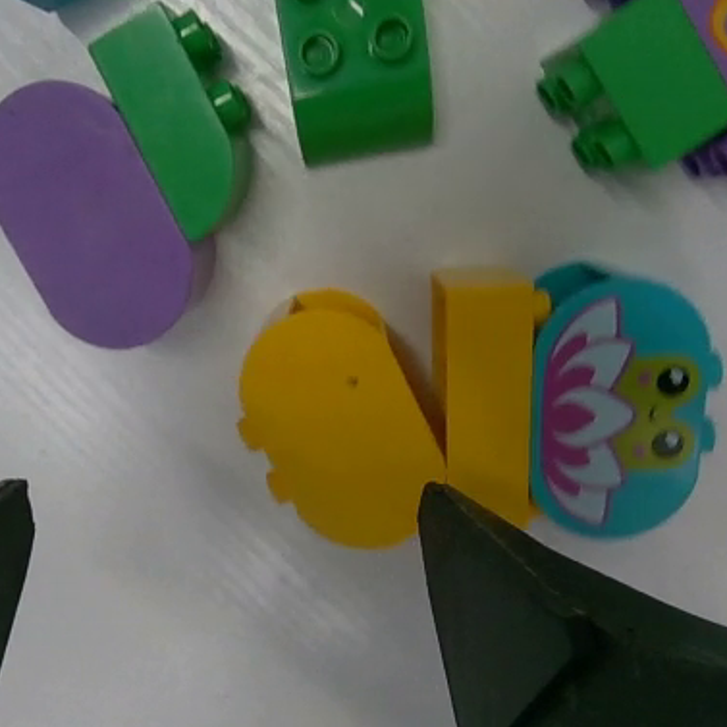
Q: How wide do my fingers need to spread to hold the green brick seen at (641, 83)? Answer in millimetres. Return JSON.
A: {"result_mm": 31}
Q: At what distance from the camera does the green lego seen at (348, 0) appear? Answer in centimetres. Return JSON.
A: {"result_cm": 16.3}
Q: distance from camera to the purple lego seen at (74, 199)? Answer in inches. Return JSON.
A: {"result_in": 6.7}
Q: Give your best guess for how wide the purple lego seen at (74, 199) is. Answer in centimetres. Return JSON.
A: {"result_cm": 3.7}
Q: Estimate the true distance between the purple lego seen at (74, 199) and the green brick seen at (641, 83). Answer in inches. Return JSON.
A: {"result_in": 4.8}
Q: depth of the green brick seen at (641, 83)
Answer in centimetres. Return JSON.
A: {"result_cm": 15.0}
